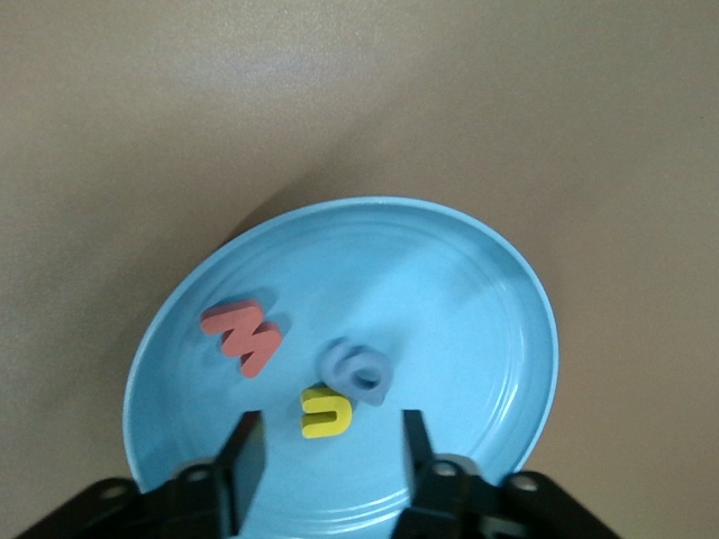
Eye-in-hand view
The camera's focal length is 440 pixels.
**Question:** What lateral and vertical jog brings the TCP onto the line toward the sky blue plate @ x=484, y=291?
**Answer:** 6.9 centimetres right and 4.5 centimetres up

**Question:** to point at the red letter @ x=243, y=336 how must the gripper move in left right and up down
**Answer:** 3.9 centimetres left and 3.0 centimetres up

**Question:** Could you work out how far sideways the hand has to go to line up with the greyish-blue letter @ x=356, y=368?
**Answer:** 0.9 centimetres right

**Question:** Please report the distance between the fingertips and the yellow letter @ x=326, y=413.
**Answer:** about 4.7 centimetres

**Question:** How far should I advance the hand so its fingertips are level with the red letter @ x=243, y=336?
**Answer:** about 2.4 centimetres

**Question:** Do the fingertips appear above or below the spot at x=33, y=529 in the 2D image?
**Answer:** above

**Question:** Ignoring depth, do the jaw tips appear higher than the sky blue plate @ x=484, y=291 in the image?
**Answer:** no

